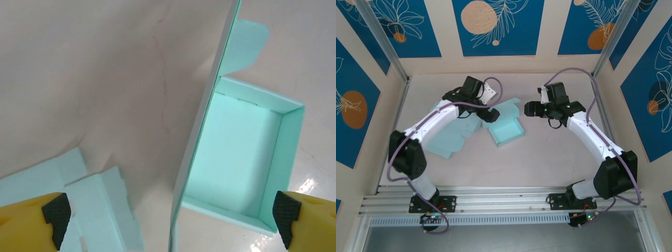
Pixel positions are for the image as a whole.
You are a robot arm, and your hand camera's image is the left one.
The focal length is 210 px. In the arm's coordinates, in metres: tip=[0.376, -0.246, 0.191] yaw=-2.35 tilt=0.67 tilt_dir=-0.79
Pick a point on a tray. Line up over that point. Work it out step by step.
Tray: pixel (239, 157)
Spot straight below the gripper: (171, 183)
Offset right in the picture ≈ 0.086 m
Offset up in the picture ≈ 0.031 m
Picture right, in the arm's axes = (cos(yaw), sin(yaw)) = (cos(-2.35), sin(-2.35)) = (-0.703, -0.711)
Picture up, in the arm's axes = (-sin(yaw), cos(yaw)) = (0.711, -0.703)
Move = offset right × picture right + offset up × picture up = 0.086 × (-0.703, -0.711) + 0.031 × (0.711, -0.703) = (-0.038, -0.083) m
New position = tip + move = (0.376, -0.246) + (-0.038, -0.083) = (0.338, -0.329) m
Length of the move = √((-0.038)² + (-0.083)²) = 0.091 m
Already lined up (within 0.02 m)? 0.091 ≥ 0.02, so no
